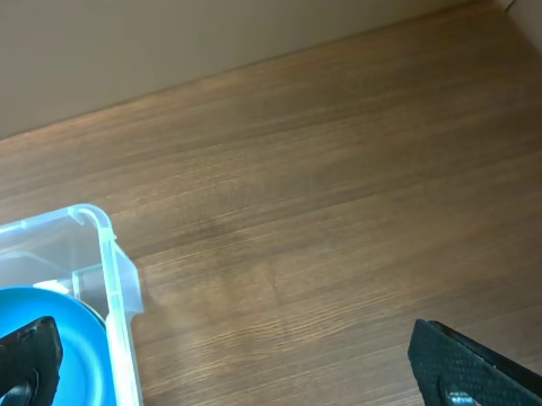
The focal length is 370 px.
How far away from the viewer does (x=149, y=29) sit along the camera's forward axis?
43.1 centimetres

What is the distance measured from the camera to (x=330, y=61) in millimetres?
553

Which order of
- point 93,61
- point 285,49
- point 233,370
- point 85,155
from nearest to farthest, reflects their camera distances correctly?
point 233,370
point 93,61
point 85,155
point 285,49

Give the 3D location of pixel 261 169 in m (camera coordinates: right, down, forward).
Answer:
(-0.014, -0.044, 0.482)

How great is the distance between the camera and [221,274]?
430 mm

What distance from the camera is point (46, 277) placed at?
399mm

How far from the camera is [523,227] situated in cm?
46.3

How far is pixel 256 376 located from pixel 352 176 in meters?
0.27

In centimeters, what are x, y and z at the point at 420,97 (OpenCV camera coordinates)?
(21.0, -14.9, 53.2)

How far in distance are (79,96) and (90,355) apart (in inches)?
13.13

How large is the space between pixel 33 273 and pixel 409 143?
0.49 meters

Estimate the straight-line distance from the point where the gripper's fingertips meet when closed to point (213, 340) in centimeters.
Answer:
33.5

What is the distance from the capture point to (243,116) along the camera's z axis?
1.680 ft

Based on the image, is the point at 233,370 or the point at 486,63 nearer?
the point at 233,370

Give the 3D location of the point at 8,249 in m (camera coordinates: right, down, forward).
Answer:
(-0.247, 0.044, 0.324)

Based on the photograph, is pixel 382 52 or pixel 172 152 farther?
pixel 382 52

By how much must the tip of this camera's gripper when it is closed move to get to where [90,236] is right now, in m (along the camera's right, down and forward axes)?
(-0.171, -0.001, 0.255)

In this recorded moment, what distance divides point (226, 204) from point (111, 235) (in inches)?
6.96

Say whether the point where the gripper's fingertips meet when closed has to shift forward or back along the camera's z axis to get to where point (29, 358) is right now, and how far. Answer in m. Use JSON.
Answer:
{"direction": "back", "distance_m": 0.018}

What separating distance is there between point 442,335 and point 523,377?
19 mm

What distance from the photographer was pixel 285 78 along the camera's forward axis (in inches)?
21.22

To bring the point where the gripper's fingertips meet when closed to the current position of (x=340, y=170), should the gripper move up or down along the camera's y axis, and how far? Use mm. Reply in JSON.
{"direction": "up", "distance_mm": 76}

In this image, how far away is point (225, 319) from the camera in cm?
41.1

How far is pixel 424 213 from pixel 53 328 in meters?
0.45

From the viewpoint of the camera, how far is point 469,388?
7.7 cm

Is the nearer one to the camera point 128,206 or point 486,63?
point 128,206

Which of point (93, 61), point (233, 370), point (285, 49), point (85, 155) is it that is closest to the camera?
point (233, 370)
